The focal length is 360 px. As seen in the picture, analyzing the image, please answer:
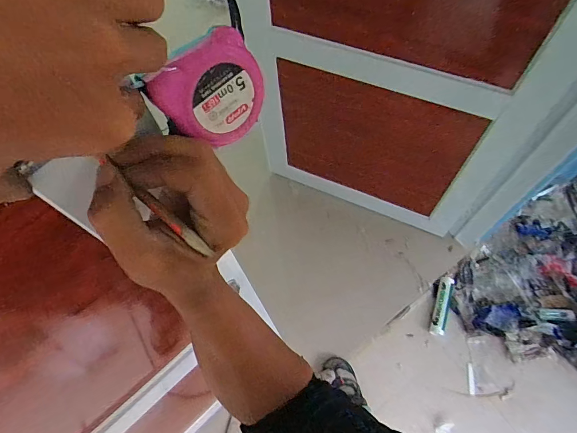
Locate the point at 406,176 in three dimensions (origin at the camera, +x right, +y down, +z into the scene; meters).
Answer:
(0.425, -0.143, 1.293)

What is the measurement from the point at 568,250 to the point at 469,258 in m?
0.421

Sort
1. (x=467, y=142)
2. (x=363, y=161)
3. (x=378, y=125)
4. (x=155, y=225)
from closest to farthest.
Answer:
1. (x=155, y=225)
2. (x=467, y=142)
3. (x=378, y=125)
4. (x=363, y=161)

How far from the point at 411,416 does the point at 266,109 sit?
1246 millimetres

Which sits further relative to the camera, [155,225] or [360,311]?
[360,311]

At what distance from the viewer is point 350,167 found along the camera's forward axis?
1516 mm

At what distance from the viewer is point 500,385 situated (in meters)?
1.292

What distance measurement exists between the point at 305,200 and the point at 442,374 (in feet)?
2.801

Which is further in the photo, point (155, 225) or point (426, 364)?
point (426, 364)

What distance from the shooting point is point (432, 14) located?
1092 mm

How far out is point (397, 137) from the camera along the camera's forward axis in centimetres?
120.4

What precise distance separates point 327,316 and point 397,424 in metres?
0.454

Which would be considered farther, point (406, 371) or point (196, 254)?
point (406, 371)

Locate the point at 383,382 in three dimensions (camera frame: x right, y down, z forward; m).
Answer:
(0.363, 0.634, 1.376)

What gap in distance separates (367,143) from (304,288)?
2.096 feet

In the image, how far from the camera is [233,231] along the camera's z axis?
0.232 meters

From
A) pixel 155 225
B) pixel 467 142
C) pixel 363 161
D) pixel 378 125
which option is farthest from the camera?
pixel 363 161

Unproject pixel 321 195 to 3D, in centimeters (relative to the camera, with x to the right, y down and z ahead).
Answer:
(14.2, -9.0, 155.6)

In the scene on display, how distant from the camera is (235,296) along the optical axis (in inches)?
13.24

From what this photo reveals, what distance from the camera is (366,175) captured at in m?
1.470

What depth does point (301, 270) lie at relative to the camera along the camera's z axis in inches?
60.03

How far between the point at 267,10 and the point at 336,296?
105.3cm

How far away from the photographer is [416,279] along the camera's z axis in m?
1.430
